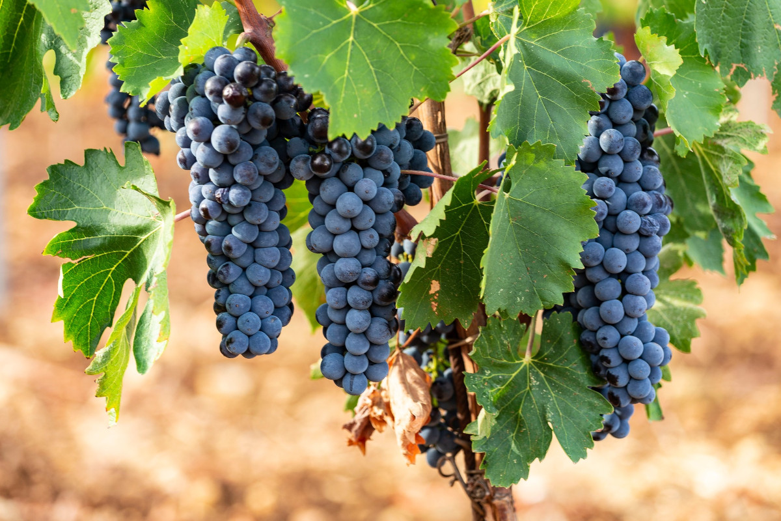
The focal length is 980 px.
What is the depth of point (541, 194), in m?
0.548
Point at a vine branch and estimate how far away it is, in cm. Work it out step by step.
Pixel: (448, 178)
Edge pixels: (401, 170), (498, 190)
Size in pixels = √((498 − 401)² + (190 − 170)²) = 99 px
Actual size ≈ 5.7 cm
Distance from the camera = focal length × actual size ÷ size in pixels = 980 × 5.7 ÷ 99 = 56.4 cm
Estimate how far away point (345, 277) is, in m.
0.531
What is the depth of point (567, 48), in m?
0.550
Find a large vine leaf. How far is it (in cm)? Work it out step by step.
Pixel: (109, 259)
Edge pixels: (100, 152), (116, 414)
Size in pixels = √((116 − 100)² + (414 − 152)²) = 262 px
Actual size ≈ 15.7 cm
Distance from the camera = focal length × actual size ÷ size in pixels = 980 × 15.7 ÷ 262 = 58.7 cm
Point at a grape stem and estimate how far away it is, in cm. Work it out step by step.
Pixel: (468, 67)
Edge pixels: (409, 112), (511, 34)
Size in pixels = √((511 − 409)² + (112 − 34)²) = 128 px
Actual size ≈ 7.4 cm
Distance from the camera = focal length × actual size ÷ size in pixels = 980 × 7.4 ÷ 128 = 56.7 cm
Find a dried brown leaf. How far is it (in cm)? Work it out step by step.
Pixel: (407, 402)
Edge pixels: (405, 355), (411, 462)
Size in pixels = √((411 − 405)² + (462 − 355)²) = 107 px
Actual size ≈ 6.7 cm
Distance from the camera = focal length × actual size ÷ size in pixels = 980 × 6.7 ÷ 107 = 61.4 cm
